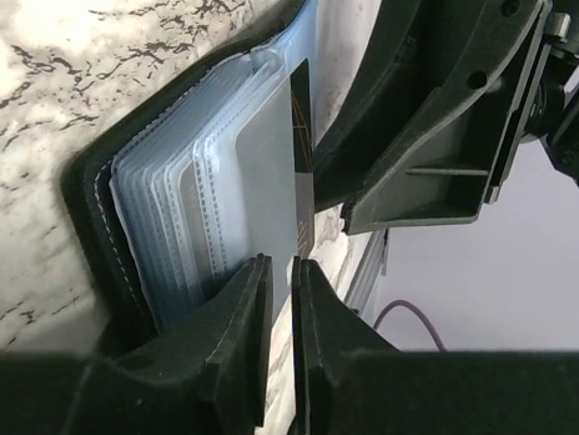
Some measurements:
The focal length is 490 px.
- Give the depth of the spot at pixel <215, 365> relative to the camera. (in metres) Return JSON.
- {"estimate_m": 0.069}
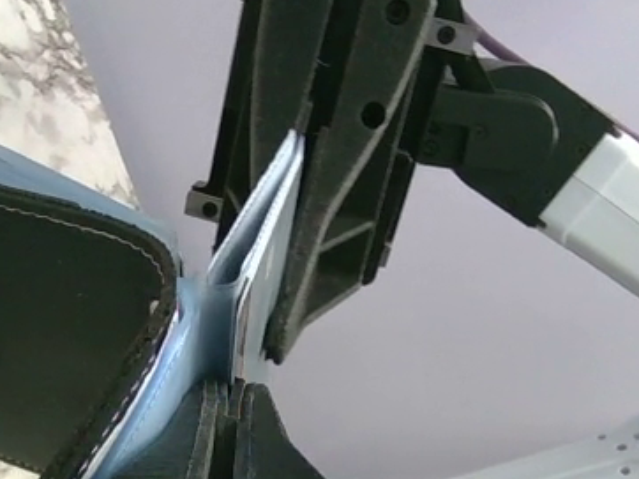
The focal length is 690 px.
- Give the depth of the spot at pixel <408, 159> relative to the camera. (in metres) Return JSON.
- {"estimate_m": 0.252}
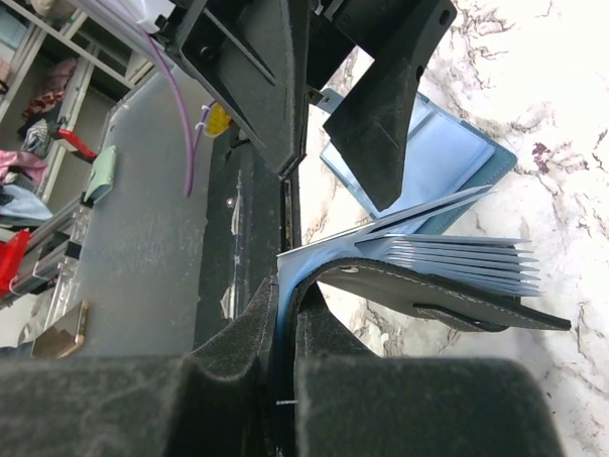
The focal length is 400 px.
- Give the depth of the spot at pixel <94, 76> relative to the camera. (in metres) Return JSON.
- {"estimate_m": 2.569}
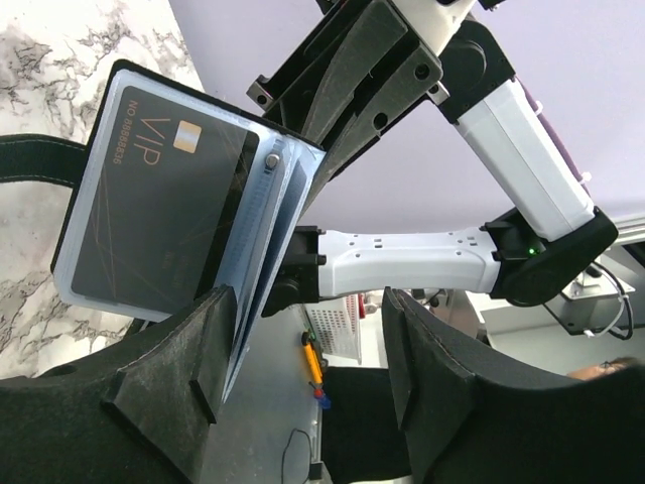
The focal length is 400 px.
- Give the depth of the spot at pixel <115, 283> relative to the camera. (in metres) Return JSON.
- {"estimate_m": 0.156}
